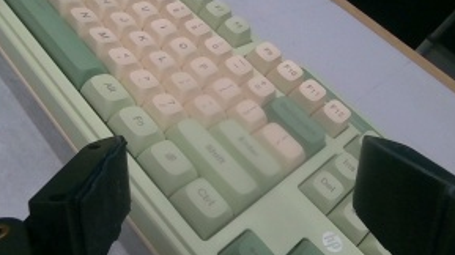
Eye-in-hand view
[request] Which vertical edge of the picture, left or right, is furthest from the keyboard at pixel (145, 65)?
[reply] Right
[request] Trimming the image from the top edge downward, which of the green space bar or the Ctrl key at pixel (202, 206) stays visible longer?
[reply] The Ctrl key
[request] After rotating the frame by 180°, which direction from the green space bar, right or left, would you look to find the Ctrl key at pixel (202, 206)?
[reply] Left
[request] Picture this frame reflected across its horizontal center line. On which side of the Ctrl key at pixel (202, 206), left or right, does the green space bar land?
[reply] Left
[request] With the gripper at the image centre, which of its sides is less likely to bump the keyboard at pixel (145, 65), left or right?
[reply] Right
